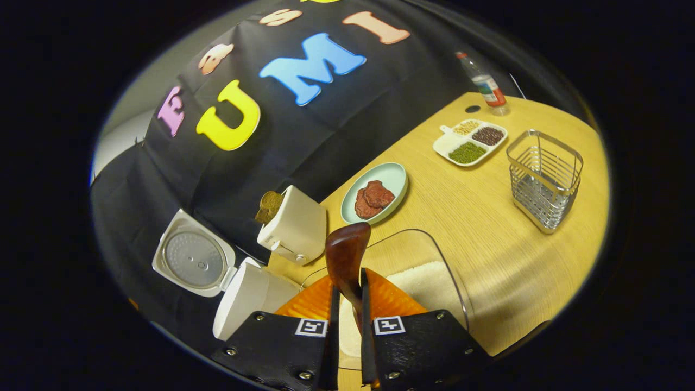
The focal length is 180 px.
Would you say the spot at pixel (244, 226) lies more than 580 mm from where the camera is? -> Yes
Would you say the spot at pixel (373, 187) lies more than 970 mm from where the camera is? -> No
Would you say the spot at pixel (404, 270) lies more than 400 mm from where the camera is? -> No
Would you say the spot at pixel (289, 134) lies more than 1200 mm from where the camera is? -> No
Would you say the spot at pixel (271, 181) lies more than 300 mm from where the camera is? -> Yes
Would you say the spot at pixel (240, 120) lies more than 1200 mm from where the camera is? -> No
